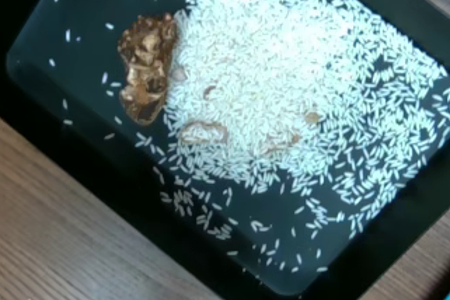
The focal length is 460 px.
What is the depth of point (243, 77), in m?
0.270
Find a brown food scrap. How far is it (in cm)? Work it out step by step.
Location: (146, 45)
Opposite edges: (147, 17), (147, 124)
Apparent size = 124 − 17 = 107 px
Real size ≈ 6.0 cm
Distance = focal length × real size ÷ apparent size = 460 × 6.0 ÷ 107 = 25.8 cm
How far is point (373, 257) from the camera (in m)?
0.259
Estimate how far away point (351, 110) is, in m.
0.264
